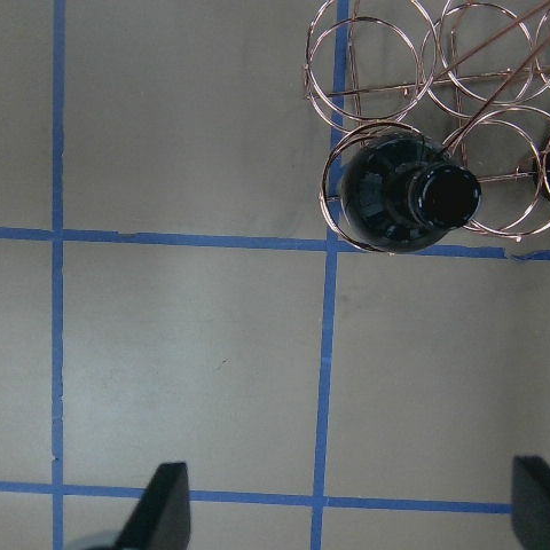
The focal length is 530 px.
* **wrist cam up-down from the gripper's centerline to the bottle at (385, 172) (millimetres; use signs: + is down):** -103
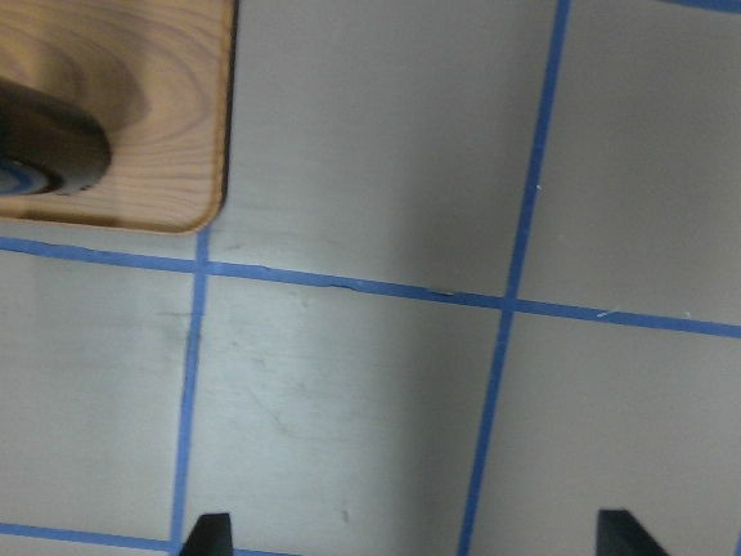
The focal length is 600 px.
* **wrist cam up-down from the gripper's centerline to the tray at (142, 63) (millimetres; count down as positive):** -206
